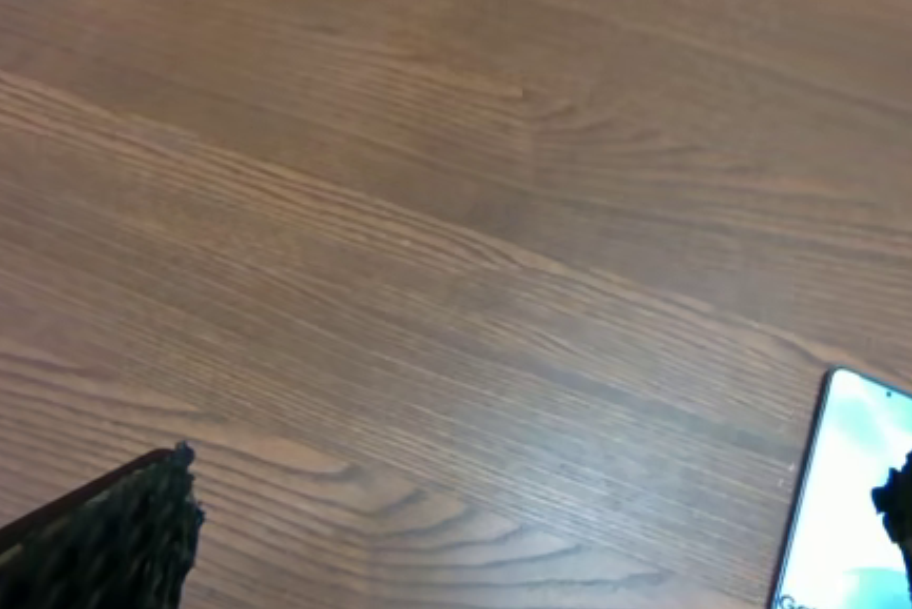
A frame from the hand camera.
To center the phone on the gripper's axis, what sideways and vertical motion is required in millimeters? Digits only. Count right and down as positive.
179, 264

How far away from the viewer does the phone sit in millimeters? Digits only.
379

